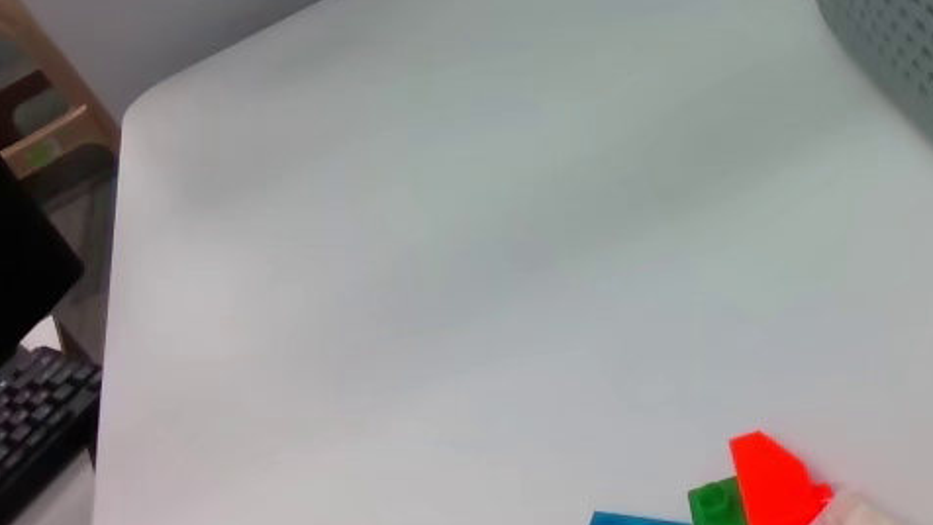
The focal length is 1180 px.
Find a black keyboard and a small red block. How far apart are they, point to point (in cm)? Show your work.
Black keyboard: at (32, 420), depth ≈ 81.6 cm
Small red block: at (781, 498), depth ≈ 31.6 cm
Difference across the image ≈ 44.7 cm
Depth difference = 81.6 - 31.6 = 50.0 cm
Distance = √(difference across the image² + depth difference²) = √(44.7² + 50.0²) = 67.1 cm
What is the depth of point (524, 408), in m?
0.398
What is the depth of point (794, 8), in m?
0.520
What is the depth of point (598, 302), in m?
0.424
